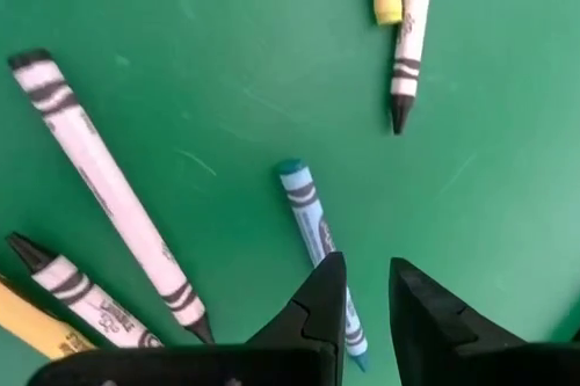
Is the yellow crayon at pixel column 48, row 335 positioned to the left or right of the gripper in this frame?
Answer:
left
